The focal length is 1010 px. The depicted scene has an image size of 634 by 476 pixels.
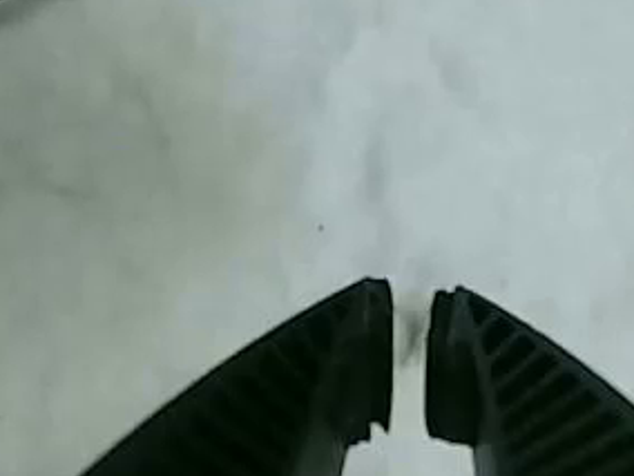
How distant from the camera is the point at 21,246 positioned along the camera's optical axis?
0.670 feet

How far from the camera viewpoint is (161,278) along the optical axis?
0.202m

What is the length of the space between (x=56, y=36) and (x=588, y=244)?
11.2cm

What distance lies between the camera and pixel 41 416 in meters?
0.204

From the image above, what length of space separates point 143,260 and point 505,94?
0.255ft

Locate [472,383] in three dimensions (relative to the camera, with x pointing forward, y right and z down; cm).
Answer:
(12.1, 1.9, 1.7)

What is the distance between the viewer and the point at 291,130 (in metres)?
0.199

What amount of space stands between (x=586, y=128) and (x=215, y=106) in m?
0.073

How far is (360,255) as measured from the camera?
0.199 metres

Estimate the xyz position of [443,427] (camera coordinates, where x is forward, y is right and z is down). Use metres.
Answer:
(0.130, 0.016, 0.024)

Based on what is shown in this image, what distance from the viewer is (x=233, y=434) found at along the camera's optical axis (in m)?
0.108

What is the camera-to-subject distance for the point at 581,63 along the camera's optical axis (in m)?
0.195

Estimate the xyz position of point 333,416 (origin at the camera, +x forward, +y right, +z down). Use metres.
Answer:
(0.116, 0.002, 0.020)

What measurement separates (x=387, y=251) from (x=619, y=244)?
1.80 inches

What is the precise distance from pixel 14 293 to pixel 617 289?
0.383 feet

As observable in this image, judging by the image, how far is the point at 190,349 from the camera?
7.94 inches

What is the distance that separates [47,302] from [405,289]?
6.9 centimetres

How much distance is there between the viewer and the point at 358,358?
0.124 meters
